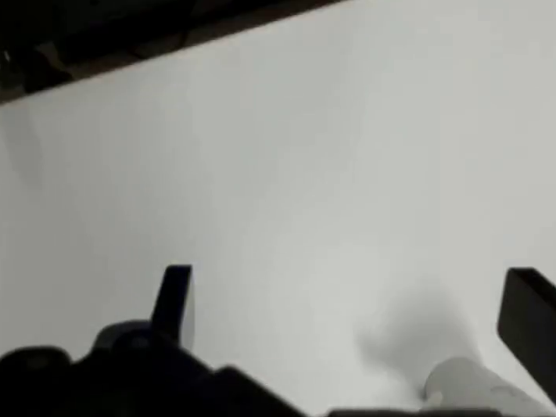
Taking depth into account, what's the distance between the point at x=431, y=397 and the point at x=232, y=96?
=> 33.8 centimeters
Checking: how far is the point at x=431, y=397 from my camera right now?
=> 55.4 centimeters
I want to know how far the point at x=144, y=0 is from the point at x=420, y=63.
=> 24.7 centimeters
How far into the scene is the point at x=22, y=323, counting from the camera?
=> 49.2 centimeters
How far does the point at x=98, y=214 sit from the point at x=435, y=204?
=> 30.8 centimeters
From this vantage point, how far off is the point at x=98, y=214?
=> 48.9 centimeters
